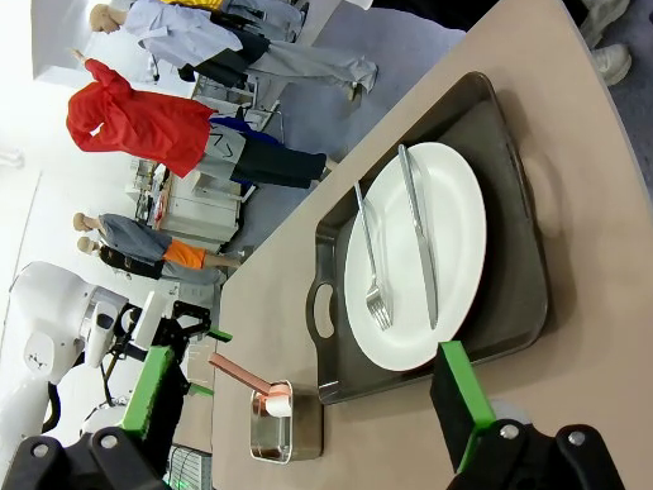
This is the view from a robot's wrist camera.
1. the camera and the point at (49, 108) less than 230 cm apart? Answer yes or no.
No.
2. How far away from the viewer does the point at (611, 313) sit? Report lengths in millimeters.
About 294 mm.
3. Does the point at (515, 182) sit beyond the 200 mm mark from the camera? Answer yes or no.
Yes.
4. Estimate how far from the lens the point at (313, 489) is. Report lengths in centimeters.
About 63.6 cm.
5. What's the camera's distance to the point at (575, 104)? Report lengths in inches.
About 13.8 in.
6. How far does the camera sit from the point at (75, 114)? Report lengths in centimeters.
About 216.8 cm.
